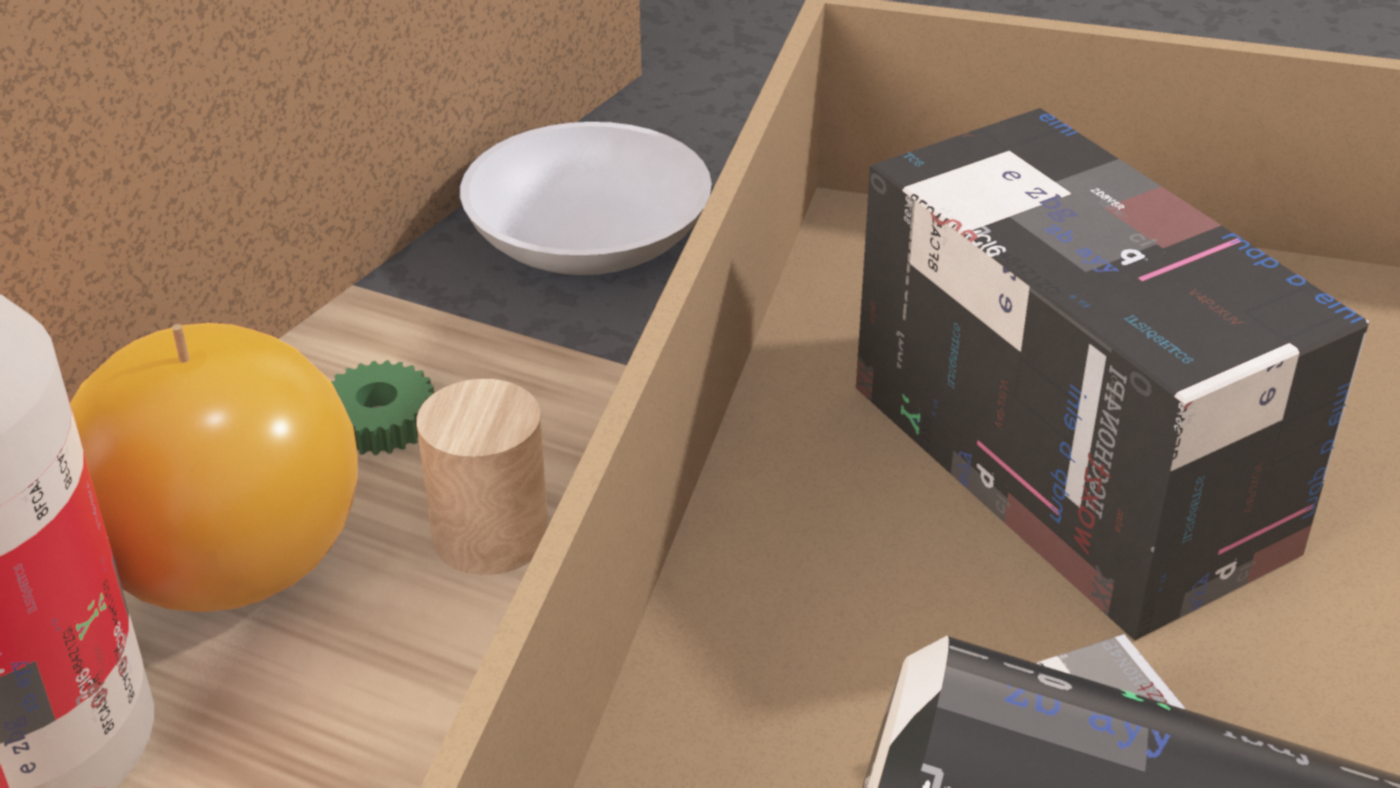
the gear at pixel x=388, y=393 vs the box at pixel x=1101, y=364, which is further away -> The gear
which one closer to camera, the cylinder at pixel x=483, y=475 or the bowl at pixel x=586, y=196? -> The cylinder
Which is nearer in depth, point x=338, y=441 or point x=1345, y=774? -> Point x=1345, y=774
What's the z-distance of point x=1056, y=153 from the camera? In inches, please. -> About 20.0 inches
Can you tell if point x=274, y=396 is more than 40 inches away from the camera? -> Nope
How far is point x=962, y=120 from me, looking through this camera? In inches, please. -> About 24.2 inches
